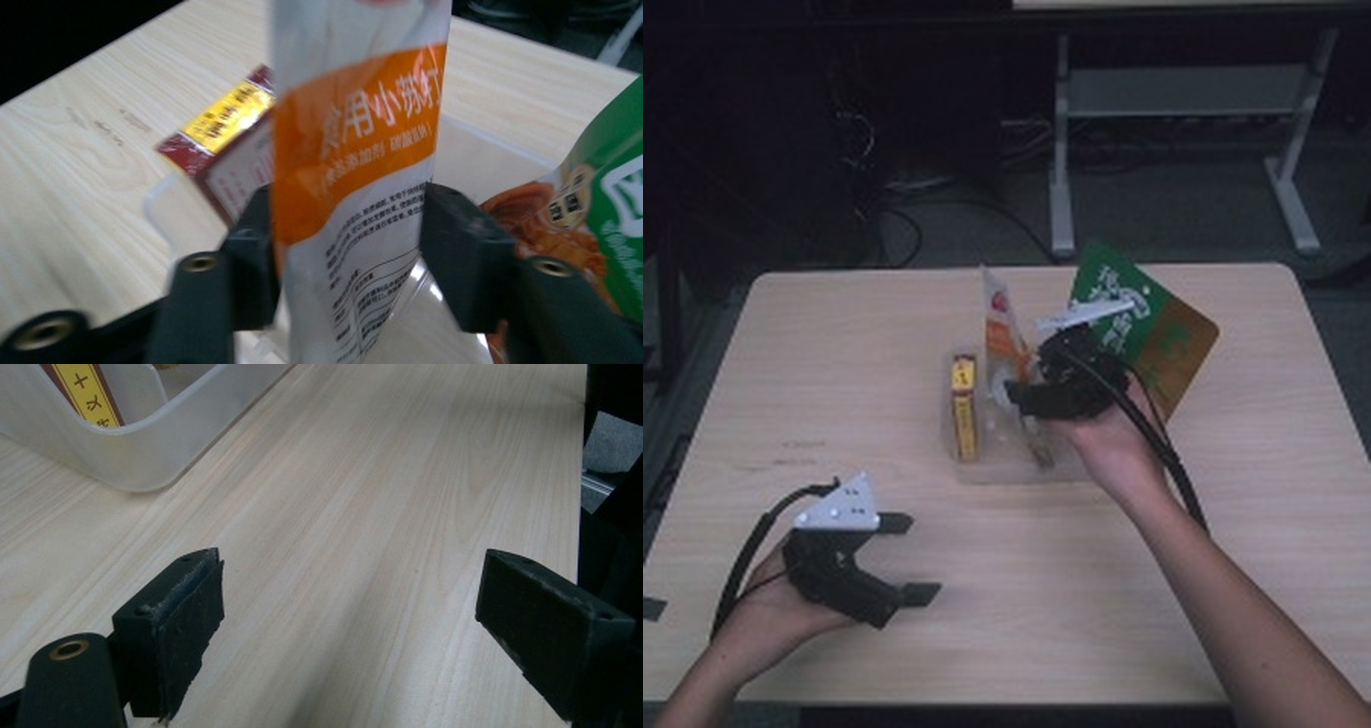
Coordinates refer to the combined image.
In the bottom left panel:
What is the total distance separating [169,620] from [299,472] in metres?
0.15

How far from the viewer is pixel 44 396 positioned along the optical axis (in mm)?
119

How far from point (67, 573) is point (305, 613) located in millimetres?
113

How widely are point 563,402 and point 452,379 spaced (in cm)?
10.1

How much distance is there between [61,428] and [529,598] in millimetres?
182

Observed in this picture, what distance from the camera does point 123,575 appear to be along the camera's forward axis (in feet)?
0.51

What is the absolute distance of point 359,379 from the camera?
0.27m

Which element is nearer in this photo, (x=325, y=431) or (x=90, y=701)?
(x=90, y=701)

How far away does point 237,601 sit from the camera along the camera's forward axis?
6.12 inches

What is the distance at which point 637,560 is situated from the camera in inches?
10.81

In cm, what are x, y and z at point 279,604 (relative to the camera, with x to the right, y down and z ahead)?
(-1.9, 2.8, 15.7)

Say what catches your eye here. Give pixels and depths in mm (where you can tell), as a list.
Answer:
- clear plastic bin [142,448]
- yellow label [86,393]: 146 mm

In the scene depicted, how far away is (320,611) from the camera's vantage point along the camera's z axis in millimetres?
158

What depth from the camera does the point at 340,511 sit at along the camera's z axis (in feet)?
0.63

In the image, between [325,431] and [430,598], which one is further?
[325,431]

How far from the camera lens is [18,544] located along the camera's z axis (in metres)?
0.16

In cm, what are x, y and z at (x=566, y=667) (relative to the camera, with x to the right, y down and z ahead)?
(5.1, 2.5, 6.7)

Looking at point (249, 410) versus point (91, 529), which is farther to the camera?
point (249, 410)
